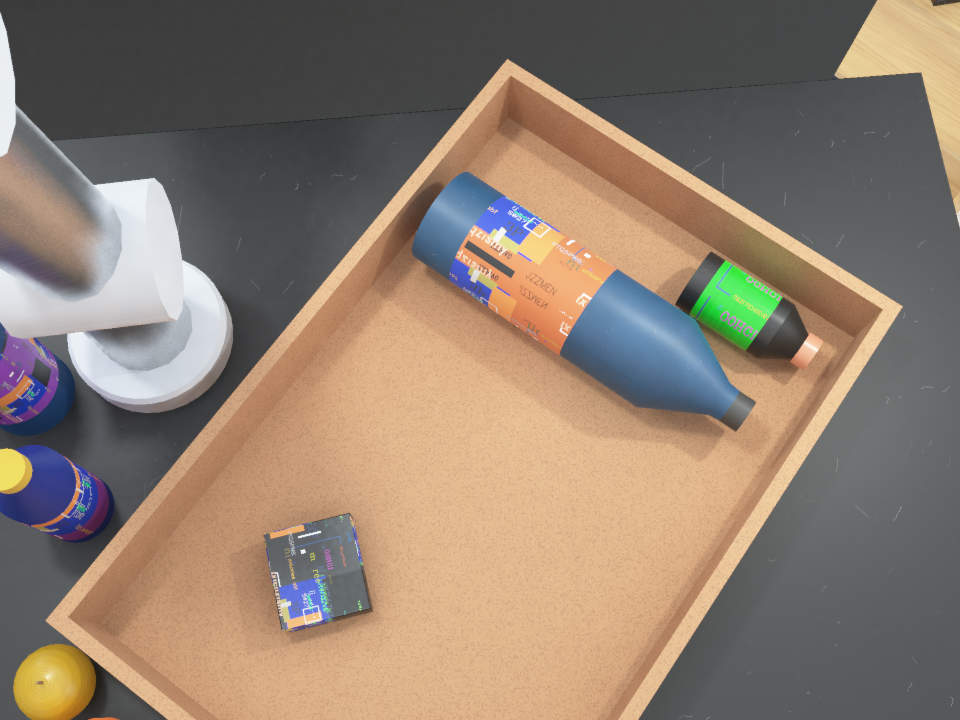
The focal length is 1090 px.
The box @ column 317, row 573 is how far from the bottle @ column 747, row 313?
Around 41.5 cm
Please report the distance between the lens and the box @ column 317, row 573.
Around 87.5 cm
What's the depth to the surface at column 326, row 8?
Around 109.2 cm
From the camera, how far is the bottle @ column 747, row 313?
Around 91.7 cm
